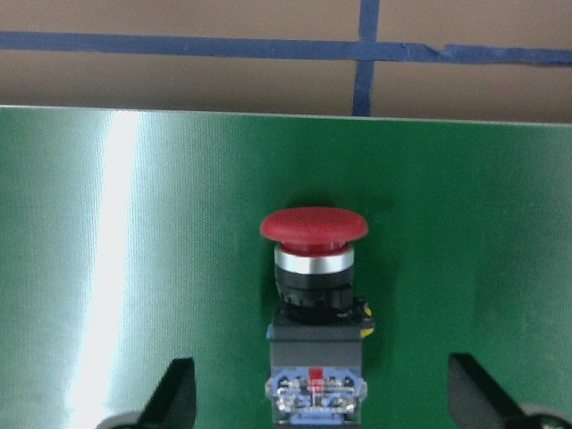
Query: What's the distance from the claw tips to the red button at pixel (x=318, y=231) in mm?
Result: approx. 52 millimetres
